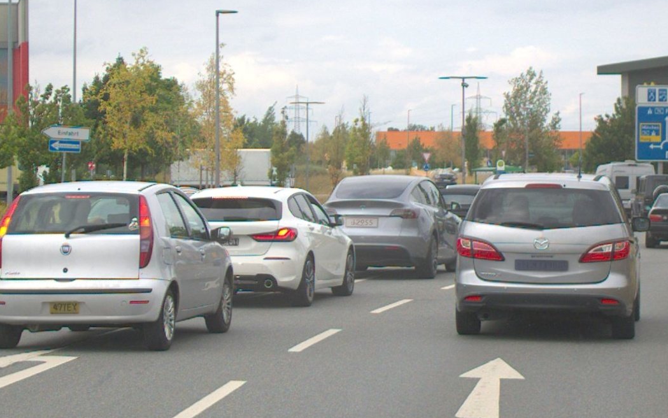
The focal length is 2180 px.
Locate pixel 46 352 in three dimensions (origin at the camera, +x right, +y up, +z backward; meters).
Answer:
(-2.48, -1.23, -18.80)

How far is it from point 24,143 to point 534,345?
5351 centimetres

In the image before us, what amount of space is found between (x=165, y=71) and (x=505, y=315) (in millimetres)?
46366

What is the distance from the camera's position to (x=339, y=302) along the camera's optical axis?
88.5 feet

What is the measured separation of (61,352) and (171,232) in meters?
1.40

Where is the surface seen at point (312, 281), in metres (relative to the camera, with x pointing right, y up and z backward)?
(-0.25, -0.84, -25.56)

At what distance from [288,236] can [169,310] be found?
279 inches

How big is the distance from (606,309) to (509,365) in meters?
2.37

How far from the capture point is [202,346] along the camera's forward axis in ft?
64.5

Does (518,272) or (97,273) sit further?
(518,272)

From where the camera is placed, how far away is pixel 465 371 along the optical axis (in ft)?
57.7

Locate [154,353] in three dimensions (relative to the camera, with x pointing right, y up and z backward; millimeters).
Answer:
(-1546, -1236, -18786)

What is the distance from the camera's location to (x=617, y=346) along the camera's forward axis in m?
20.8

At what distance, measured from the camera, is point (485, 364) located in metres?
18.4

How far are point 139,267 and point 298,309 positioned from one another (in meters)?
7.11

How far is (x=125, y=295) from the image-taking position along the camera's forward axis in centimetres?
1838

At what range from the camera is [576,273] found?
20.3 meters

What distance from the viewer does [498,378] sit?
16998mm

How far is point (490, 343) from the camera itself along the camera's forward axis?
20.6 m
